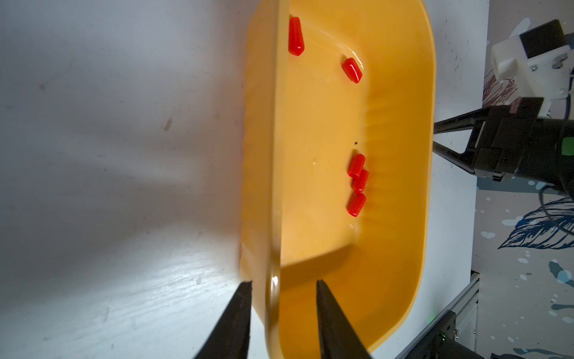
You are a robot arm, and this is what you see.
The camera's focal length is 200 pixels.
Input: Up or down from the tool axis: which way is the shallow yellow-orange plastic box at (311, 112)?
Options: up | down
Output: up
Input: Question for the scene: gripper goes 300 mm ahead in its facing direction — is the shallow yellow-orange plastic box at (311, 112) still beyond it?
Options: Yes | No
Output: No
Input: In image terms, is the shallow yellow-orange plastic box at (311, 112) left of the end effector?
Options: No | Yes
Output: No
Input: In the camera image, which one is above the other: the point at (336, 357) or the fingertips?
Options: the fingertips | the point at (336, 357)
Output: the fingertips
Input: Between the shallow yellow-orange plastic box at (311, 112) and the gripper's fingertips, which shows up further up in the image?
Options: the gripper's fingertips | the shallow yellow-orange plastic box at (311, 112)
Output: the shallow yellow-orange plastic box at (311, 112)
